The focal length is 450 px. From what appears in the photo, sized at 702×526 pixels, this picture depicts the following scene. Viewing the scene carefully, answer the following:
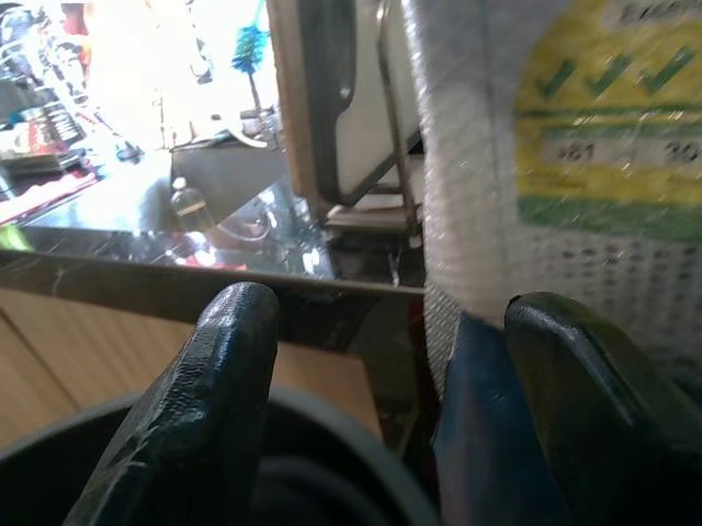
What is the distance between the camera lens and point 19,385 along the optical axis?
1.037 metres

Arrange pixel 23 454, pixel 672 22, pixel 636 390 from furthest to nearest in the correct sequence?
pixel 23 454 > pixel 672 22 > pixel 636 390

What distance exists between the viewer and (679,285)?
0.161 meters

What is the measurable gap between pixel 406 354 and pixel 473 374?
0.161 metres

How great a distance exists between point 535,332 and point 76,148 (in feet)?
4.669

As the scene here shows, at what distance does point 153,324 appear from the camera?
713 millimetres

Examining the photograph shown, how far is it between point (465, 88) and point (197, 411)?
5.76 inches

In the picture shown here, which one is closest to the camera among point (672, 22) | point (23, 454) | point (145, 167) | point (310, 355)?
point (672, 22)

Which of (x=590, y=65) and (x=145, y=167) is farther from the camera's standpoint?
(x=145, y=167)

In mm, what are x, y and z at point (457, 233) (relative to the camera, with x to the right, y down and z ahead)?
(49, -12, 208)

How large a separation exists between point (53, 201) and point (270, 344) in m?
1.189

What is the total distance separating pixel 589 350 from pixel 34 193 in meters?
1.372

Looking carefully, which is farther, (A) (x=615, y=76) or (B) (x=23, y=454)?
(B) (x=23, y=454)

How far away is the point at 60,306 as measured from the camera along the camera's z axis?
2.805ft

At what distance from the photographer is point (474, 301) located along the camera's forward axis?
229 millimetres

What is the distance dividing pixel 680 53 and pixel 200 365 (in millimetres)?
146

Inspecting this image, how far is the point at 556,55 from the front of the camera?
14.0 centimetres

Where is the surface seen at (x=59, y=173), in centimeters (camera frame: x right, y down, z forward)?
(-80.9, -23.6, 122.8)

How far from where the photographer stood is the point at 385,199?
0.472 meters

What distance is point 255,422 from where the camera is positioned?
80 mm

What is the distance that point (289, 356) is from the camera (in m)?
0.545

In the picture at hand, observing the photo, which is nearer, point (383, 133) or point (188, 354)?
point (188, 354)

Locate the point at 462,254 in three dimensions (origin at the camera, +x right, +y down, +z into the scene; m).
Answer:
(0.052, -0.002, 0.215)
